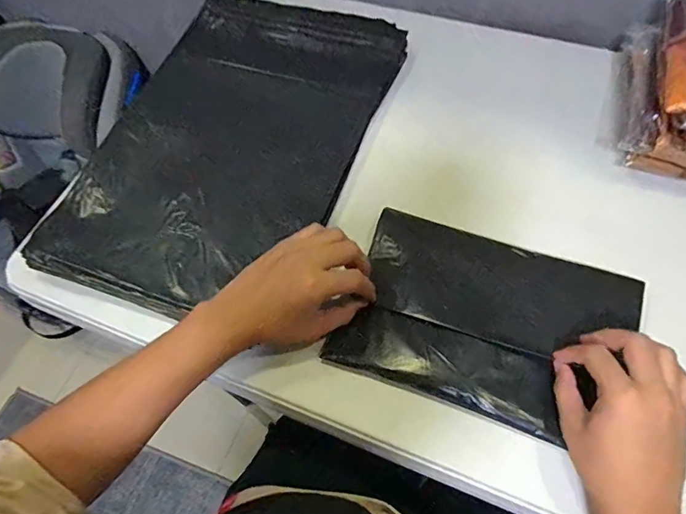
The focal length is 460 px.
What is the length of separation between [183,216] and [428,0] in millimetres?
501

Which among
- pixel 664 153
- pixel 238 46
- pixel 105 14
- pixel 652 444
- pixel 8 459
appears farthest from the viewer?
pixel 105 14

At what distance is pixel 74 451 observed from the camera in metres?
0.38

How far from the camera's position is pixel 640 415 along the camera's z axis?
327 mm

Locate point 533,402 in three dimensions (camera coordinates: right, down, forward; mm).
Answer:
(174, 134, 407)

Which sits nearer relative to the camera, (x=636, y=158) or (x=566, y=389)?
(x=566, y=389)

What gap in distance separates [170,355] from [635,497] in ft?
1.26

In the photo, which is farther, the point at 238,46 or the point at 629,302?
the point at 238,46

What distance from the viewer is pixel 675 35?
51.7cm

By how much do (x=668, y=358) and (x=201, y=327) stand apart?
1.272ft

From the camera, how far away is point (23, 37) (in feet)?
3.41

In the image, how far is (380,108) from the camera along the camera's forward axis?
620 millimetres

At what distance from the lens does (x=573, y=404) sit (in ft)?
1.23

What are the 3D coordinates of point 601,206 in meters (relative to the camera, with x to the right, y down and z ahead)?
(0.297, -0.056, 0.526)

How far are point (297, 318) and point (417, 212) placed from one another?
0.21 metres

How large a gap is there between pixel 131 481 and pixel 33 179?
0.80m

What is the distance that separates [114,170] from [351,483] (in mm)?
495

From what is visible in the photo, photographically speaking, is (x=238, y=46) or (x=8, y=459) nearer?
(x=8, y=459)

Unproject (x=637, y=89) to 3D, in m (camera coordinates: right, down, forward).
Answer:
(0.347, -0.195, 0.547)

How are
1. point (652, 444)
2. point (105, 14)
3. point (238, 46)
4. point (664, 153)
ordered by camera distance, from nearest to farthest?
point (652, 444)
point (664, 153)
point (238, 46)
point (105, 14)

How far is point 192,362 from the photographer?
1.340ft

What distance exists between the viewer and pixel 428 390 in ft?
1.41

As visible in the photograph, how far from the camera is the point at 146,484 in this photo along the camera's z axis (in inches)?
42.78
